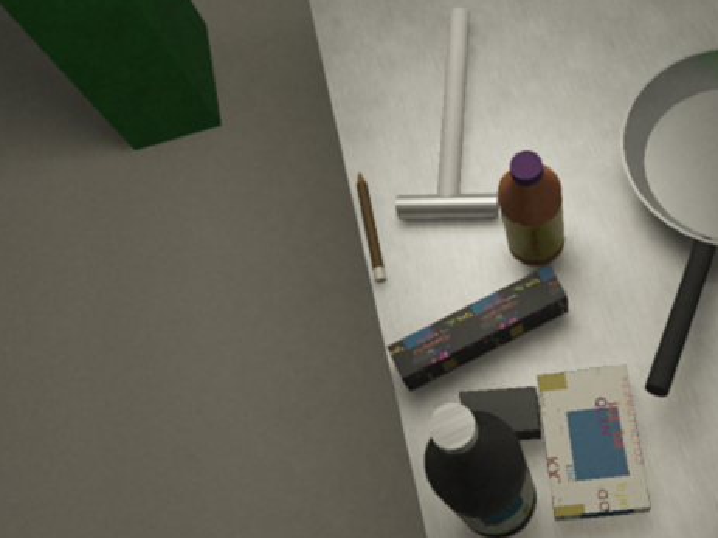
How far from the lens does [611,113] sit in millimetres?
962

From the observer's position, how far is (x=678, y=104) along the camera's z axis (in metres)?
0.942

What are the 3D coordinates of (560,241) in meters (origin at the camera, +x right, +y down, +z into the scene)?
(0.208, -0.029, 0.887)

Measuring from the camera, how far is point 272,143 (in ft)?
6.407

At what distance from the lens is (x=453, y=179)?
95.0cm

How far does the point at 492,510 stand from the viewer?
26.07 inches

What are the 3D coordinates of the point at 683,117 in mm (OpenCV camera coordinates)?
(358, -168, 935)

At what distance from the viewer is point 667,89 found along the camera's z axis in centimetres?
92.9

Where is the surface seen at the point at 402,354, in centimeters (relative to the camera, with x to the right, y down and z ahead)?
(4.4, 8.3, 86.2)

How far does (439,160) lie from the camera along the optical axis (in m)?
0.969

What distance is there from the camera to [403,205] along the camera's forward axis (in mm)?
950

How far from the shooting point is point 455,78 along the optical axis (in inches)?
39.32
